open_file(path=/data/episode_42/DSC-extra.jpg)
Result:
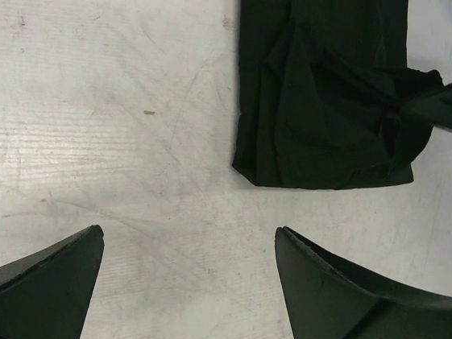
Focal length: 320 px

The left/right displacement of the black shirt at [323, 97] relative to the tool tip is 12.5 cm right.
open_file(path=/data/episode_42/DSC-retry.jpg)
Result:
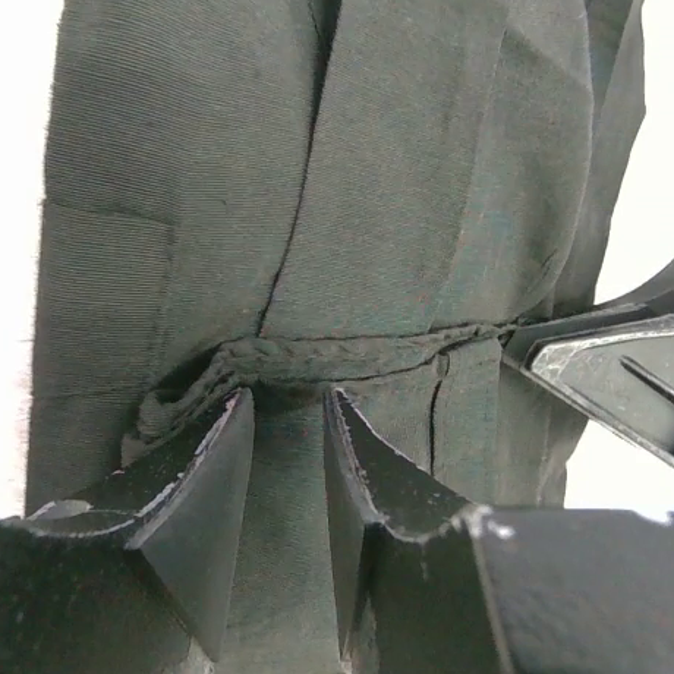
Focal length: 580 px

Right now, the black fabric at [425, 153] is 7.7 cm from the gripper tips.
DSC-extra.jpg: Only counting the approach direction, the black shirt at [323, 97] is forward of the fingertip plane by 19.7 cm.
